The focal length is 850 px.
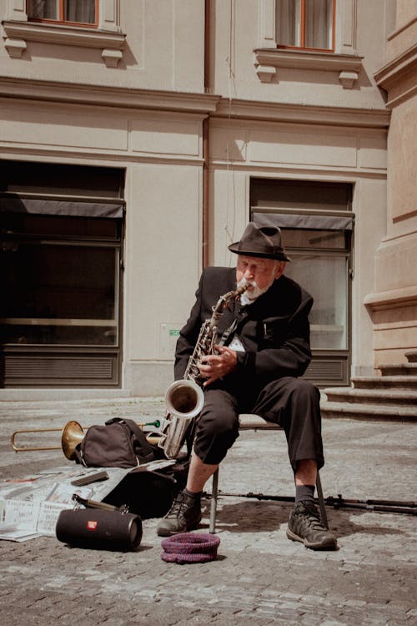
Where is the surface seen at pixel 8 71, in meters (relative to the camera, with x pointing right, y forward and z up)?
(-3.00, 12.82, 3.63)

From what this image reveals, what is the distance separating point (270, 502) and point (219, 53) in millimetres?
10085

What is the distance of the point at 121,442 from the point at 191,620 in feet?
6.99

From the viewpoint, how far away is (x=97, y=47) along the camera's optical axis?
13188 mm

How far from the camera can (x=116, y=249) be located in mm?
13461

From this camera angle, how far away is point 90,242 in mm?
13430

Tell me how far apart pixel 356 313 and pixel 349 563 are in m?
10.6

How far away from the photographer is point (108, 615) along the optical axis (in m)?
3.01

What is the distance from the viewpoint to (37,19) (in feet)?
43.1

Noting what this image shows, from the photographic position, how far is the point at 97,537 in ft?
12.8

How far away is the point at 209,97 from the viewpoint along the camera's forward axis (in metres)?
13.4

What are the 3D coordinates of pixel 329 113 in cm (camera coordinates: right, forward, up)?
(198, 1398, 328)

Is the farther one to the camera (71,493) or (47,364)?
(47,364)

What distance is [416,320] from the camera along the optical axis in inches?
491

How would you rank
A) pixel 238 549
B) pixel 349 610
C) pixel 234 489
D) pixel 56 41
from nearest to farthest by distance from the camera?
1. pixel 349 610
2. pixel 238 549
3. pixel 234 489
4. pixel 56 41

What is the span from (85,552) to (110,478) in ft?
2.10

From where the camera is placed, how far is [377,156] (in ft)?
46.8

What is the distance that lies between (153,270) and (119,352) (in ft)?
4.58

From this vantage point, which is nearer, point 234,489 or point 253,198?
point 234,489

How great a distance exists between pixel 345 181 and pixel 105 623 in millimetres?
12043

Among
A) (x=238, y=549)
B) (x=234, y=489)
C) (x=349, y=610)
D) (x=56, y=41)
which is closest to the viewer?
(x=349, y=610)

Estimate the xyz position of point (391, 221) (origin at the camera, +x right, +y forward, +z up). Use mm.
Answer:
(2995, 13953, 1494)

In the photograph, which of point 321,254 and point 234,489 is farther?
point 321,254
